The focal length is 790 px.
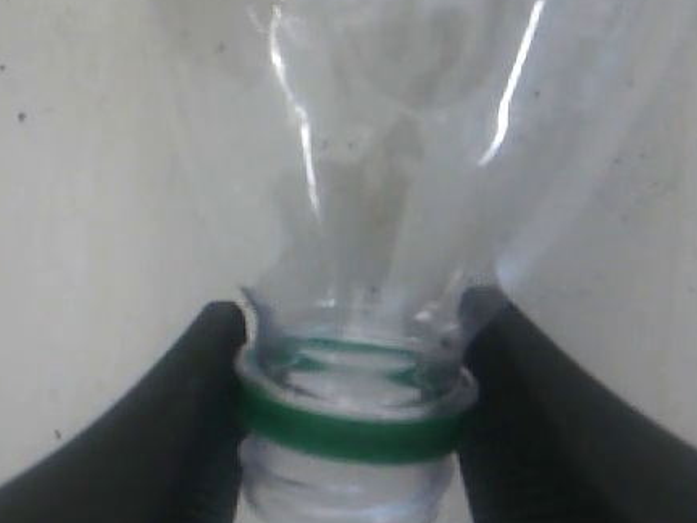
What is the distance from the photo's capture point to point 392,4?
0.130 metres

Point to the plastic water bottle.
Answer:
(428, 70)

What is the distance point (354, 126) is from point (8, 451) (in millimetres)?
96

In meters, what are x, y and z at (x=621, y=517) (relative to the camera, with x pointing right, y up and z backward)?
(0.021, -0.020, -0.063)

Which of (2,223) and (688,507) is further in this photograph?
(2,223)

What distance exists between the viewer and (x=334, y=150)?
5.37 inches

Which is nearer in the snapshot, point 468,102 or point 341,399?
point 341,399

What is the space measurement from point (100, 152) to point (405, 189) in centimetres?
5.7

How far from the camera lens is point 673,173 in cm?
12.5

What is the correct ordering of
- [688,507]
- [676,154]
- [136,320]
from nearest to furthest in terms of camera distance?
[688,507] < [676,154] < [136,320]

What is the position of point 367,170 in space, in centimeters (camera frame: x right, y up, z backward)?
(0.3, 1.6, -13.6)

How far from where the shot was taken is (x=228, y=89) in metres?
0.139

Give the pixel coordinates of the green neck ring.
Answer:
(315, 420)

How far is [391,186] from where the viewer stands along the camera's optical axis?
0.136 m

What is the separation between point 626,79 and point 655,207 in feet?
0.068

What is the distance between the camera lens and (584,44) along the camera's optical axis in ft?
0.409

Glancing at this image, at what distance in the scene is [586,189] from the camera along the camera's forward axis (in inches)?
5.07

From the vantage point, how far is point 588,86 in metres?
0.126
